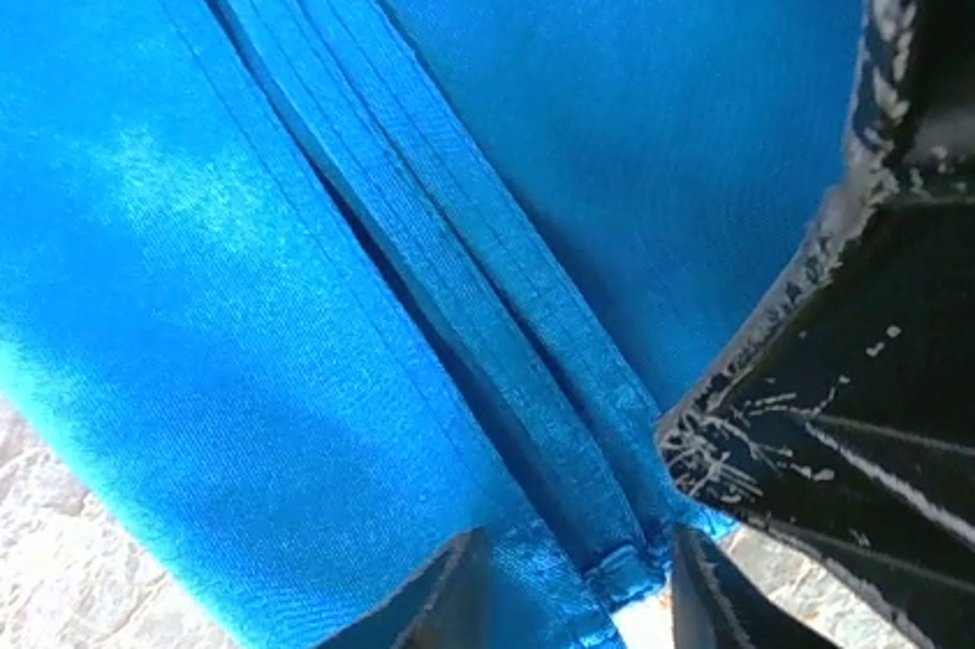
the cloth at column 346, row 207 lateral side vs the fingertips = Left
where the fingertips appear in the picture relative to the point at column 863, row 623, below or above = Above
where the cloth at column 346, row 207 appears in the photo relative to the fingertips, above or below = Above
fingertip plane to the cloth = 36 mm
